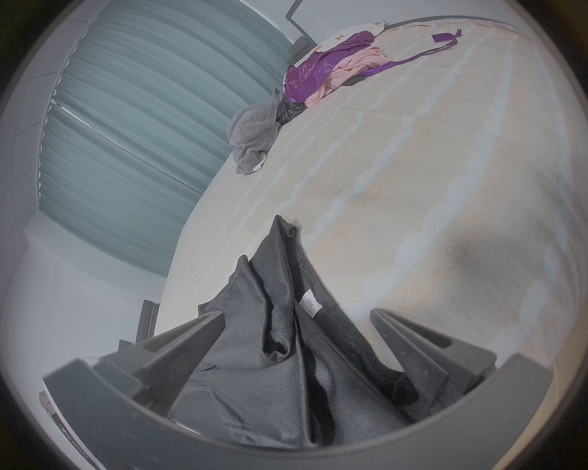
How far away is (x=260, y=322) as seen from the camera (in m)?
0.128

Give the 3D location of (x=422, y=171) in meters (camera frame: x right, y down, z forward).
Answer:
(0.099, -0.049, 0.096)

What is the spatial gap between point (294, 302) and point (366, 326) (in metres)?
0.057

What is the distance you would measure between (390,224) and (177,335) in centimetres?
14.1

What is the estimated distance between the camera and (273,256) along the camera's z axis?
0.157 m

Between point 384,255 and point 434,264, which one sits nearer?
point 434,264

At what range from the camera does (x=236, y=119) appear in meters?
0.383

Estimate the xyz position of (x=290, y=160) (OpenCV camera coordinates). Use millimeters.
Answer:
(-6, -130, 260)

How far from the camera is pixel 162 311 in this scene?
24.91 inches

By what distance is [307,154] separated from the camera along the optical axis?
0.226 meters

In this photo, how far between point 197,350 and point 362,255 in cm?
11.6

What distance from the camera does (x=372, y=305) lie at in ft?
0.292

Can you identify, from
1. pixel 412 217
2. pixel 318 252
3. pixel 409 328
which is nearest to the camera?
pixel 409 328

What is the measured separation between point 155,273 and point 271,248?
2.789 m

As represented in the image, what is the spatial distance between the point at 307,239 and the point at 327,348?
0.096m

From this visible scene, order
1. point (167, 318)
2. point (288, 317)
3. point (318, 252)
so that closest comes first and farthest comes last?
point (288, 317)
point (318, 252)
point (167, 318)

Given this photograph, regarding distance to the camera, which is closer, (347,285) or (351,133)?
(347,285)

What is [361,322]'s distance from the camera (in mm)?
89

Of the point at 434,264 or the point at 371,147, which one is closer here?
the point at 434,264

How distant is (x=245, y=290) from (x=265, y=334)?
62 millimetres

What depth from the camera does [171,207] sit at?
1474 mm

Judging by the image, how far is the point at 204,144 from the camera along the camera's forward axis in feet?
4.029

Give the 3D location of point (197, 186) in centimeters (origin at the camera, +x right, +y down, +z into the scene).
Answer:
(-99.8, -50.5, 145.0)
